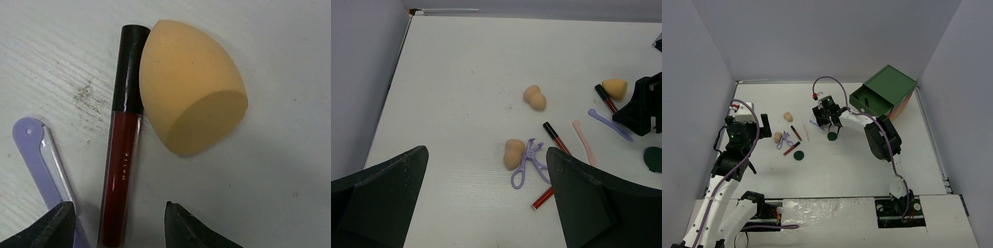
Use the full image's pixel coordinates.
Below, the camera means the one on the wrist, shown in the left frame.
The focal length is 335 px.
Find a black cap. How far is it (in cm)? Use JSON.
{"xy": [129, 69], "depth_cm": 14.9}
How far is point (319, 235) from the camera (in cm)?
15.5
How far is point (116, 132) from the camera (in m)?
0.15
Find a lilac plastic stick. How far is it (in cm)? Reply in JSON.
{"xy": [54, 190], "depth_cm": 16.3}
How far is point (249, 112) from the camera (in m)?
0.15
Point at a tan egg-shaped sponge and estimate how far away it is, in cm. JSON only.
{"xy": [193, 88], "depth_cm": 11.9}
